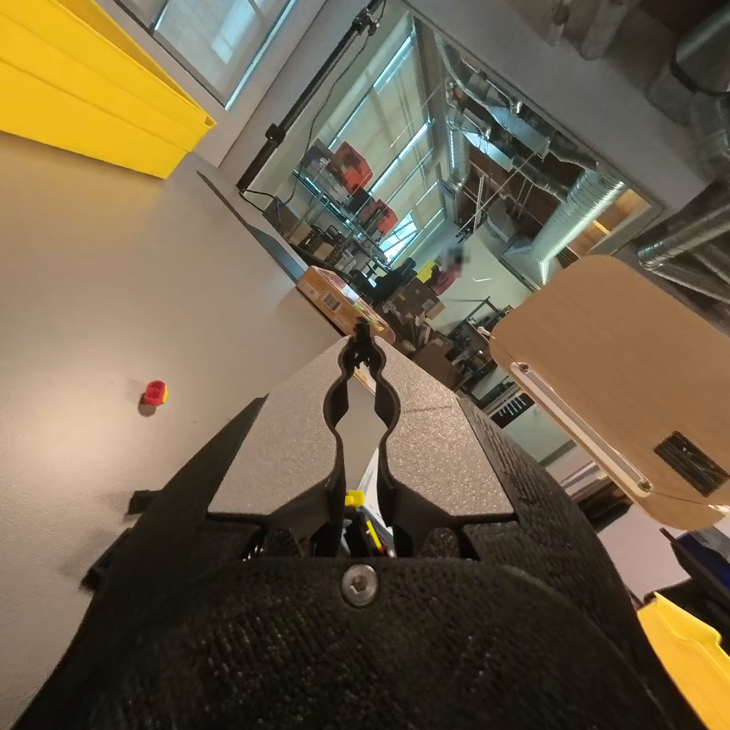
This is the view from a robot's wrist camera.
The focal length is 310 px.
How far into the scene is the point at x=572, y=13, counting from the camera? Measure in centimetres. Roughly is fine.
About 219 cm.
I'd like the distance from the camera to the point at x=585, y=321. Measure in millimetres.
453 mm, roughly.
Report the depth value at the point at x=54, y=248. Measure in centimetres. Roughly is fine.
19 cm.
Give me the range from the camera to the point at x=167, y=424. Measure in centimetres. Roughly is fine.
The point at x=167, y=424 sits about 16 cm away.
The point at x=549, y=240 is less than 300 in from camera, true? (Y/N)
Y.
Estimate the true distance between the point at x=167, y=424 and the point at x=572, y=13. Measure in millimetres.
About 3544 mm, straight-line.
